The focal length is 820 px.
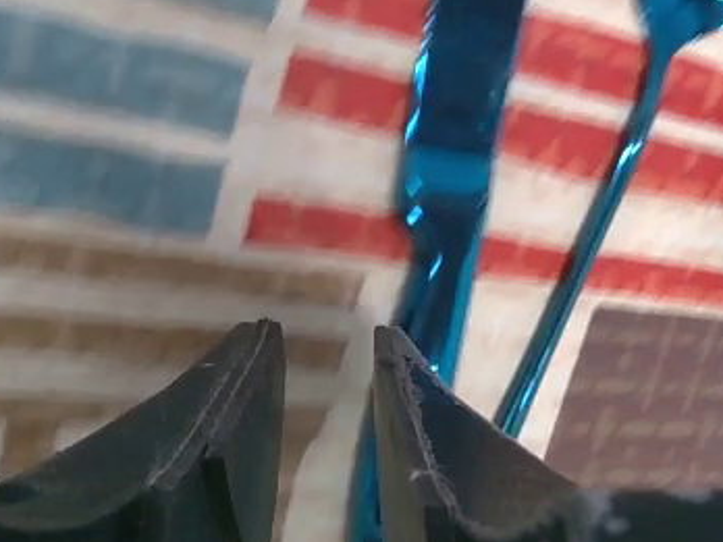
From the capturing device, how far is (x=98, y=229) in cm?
13.4

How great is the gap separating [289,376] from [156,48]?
0.066 metres

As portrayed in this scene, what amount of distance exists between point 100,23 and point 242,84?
0.081 feet

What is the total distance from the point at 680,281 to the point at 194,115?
0.123 metres

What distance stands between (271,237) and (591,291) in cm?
7.7

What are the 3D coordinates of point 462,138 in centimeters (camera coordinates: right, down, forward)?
(1.9, -2.5, 15.4)

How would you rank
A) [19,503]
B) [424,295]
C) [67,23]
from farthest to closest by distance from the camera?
[424,295], [67,23], [19,503]

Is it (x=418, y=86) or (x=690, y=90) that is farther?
(x=690, y=90)

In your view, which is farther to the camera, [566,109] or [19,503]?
[566,109]

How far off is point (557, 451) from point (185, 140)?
0.115 metres

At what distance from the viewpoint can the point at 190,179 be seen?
13.8cm

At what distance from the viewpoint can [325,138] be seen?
0.478 feet

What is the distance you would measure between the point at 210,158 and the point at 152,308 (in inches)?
1.11

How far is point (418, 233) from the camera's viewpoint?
0.158 m

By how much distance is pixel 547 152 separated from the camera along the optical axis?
0.546ft

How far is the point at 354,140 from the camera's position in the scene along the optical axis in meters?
0.148

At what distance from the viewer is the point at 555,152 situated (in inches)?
6.58

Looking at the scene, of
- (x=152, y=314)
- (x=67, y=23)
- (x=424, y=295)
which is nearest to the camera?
(x=67, y=23)

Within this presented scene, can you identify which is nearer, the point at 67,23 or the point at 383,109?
the point at 67,23

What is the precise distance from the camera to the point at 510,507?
0.232ft

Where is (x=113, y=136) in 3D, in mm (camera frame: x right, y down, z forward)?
(-40, -22, 130)

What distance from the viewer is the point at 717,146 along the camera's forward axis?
185 mm

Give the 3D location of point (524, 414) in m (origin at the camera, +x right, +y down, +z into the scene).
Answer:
(0.036, 0.032, 0.184)
